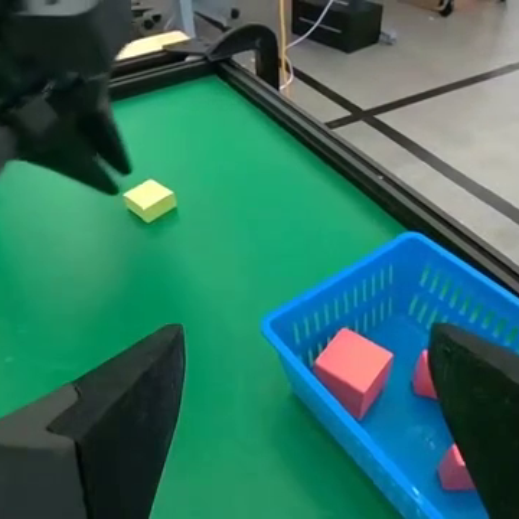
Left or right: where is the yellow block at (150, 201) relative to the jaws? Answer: Left.
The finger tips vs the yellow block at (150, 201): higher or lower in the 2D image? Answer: The finger tips are lower in the 2D image.
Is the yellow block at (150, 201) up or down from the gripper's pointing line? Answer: You'd move down.
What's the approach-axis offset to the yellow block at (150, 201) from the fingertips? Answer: I'd say 26.7 cm.
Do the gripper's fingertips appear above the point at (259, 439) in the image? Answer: Yes.
